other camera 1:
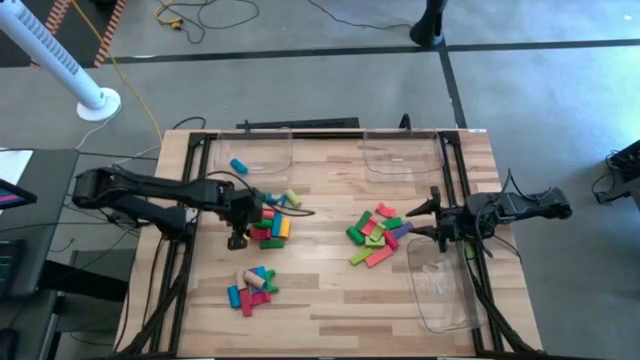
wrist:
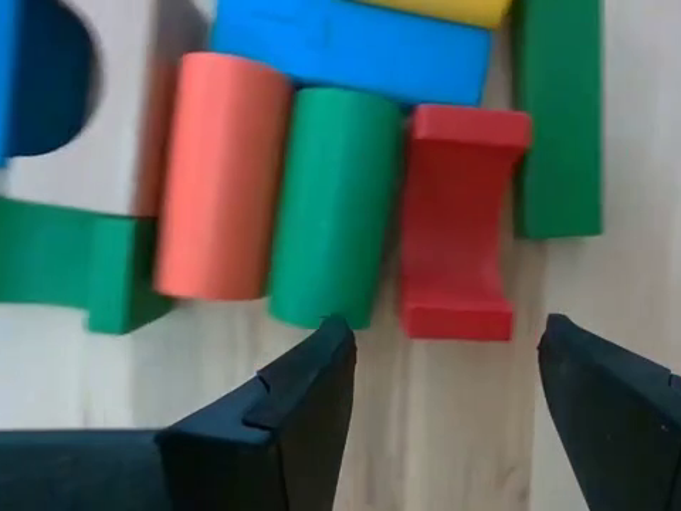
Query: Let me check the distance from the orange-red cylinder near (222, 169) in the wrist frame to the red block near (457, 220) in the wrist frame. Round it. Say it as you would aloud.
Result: six centimetres
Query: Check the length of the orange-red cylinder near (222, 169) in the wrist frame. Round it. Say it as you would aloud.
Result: six centimetres
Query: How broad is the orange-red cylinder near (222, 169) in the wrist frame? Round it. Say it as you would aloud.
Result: three centimetres
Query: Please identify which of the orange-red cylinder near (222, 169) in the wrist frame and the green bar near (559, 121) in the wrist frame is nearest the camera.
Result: the orange-red cylinder
